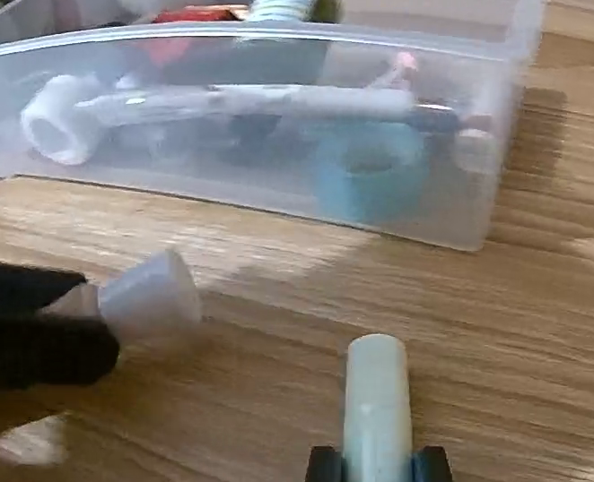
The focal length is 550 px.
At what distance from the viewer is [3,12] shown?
0.245 metres

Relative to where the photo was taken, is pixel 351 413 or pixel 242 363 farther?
pixel 242 363

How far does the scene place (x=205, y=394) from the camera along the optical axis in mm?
148

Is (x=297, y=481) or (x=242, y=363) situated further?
(x=242, y=363)

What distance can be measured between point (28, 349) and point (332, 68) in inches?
4.04

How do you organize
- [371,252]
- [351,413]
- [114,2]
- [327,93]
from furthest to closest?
[114,2] → [371,252] → [327,93] → [351,413]

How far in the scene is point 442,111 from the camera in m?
0.136

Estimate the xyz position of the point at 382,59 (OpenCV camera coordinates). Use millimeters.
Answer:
(20, -45, 132)

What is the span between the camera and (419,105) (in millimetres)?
138

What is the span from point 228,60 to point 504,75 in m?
0.076

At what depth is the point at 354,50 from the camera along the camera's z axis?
133mm

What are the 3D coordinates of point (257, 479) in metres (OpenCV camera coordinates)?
(-0.011, 0.058, 0.127)

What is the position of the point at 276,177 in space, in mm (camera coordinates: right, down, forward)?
(-7, -21, 183)

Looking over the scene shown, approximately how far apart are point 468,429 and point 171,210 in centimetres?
13.9

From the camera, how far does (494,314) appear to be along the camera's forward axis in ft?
0.499

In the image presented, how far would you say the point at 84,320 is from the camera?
0.135 metres

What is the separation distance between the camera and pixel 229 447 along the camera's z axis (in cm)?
13.5

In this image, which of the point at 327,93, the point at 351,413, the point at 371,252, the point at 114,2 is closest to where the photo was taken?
the point at 351,413

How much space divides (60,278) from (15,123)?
118mm

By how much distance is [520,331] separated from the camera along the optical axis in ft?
0.480

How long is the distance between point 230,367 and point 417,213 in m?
0.072

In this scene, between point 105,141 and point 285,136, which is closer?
point 285,136

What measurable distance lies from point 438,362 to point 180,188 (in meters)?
0.118
